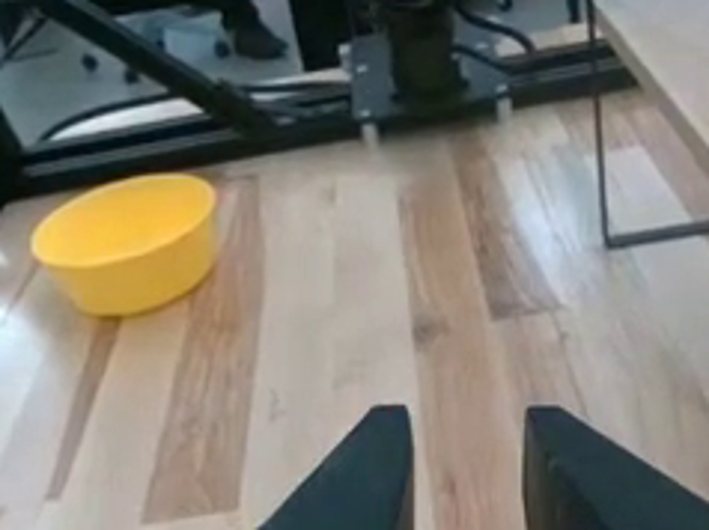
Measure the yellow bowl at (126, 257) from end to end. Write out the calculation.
True size ~ 11.6 cm
Endpoints: (34, 245), (215, 245)
Size in pixels = 215 - 34 = 181 px
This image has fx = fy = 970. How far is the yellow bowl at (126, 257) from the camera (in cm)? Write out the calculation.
Depth = focal length * true size / size in pixels = 970 * 11.6 / 181 = 62.2 cm
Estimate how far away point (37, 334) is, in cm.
60.2
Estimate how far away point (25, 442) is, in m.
0.511
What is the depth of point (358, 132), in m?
0.781
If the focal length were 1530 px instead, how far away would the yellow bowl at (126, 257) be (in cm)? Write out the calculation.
Depth = focal length * true size / size in pixels = 1530 * 11.6 / 181 = 98.1 cm
